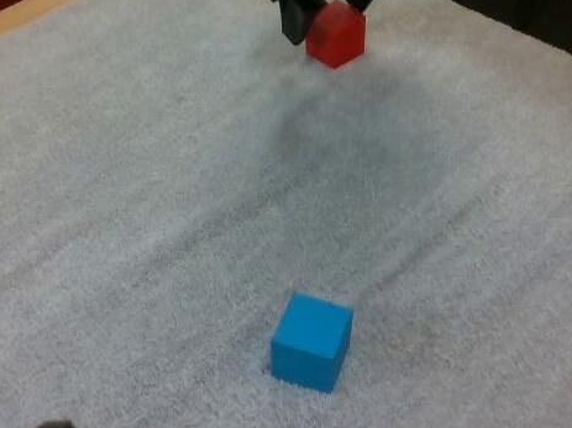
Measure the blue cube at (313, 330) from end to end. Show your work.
True size ≈ 5.0 cm
Endpoints: (297, 384), (323, 302)
Size in pixels = √((323 - 297)² + (384 - 302)²) = 86 px
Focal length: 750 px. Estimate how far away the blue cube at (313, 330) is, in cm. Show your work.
Depth = focal length · true size / size in pixels = 750 · 5.0 / 86 = 43.6 cm
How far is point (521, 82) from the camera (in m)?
0.616
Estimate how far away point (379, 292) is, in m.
0.479
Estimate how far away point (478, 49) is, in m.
0.642
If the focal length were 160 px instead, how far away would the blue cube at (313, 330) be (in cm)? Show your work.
Depth = focal length · true size / size in pixels = 160 · 5.0 / 86 = 9.3 cm
